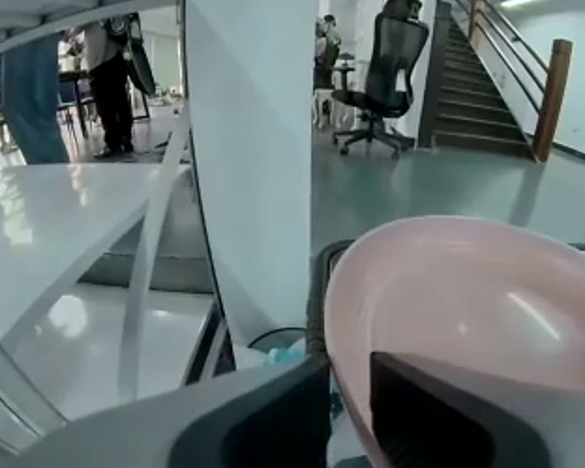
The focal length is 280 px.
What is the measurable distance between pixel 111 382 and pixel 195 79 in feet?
2.372

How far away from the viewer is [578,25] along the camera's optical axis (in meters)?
1.971

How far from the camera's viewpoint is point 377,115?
1.884 metres

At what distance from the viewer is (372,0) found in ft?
10.045

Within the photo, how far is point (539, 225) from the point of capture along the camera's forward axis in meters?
1.068

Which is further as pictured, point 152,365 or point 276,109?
point 152,365

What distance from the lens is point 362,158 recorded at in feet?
6.294

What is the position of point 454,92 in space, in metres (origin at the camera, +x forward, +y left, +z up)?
(2.599, -1.773, 1.601)

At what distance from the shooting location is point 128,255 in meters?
0.886

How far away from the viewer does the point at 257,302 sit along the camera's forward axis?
703 mm

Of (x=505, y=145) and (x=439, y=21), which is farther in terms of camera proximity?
(x=505, y=145)

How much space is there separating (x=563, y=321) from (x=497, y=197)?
1595mm

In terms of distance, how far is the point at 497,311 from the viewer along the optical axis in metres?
0.141

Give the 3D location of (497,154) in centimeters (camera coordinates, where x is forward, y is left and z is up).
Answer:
(219.6, -194.7, 76.4)

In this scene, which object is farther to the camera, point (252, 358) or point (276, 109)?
point (252, 358)

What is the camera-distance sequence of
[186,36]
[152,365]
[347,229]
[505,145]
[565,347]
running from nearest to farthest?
1. [565,347]
2. [186,36]
3. [152,365]
4. [347,229]
5. [505,145]

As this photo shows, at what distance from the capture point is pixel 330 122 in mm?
3054

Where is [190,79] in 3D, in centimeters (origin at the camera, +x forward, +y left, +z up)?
(44.9, 18.5, 26.4)

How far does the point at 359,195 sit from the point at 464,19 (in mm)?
4633

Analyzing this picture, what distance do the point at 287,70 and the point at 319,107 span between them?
8.987 ft

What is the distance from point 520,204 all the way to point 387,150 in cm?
111.1

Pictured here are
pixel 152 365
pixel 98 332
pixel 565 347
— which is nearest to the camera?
pixel 565 347

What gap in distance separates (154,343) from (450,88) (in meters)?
3.464
